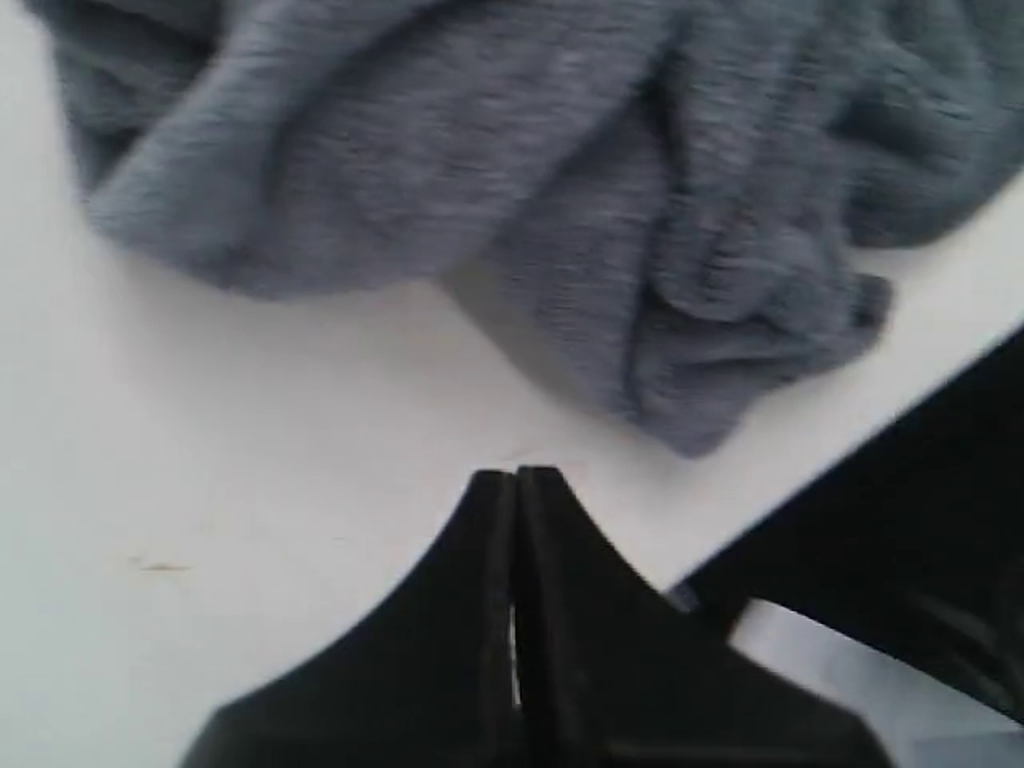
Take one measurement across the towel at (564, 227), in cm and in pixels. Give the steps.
True size ≈ 25.7 cm
Endpoints: (96, 227), (951, 227)
Size in pixels = 951 − 96 = 855 px
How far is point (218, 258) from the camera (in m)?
0.23
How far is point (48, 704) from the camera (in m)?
0.33
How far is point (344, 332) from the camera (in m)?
0.28
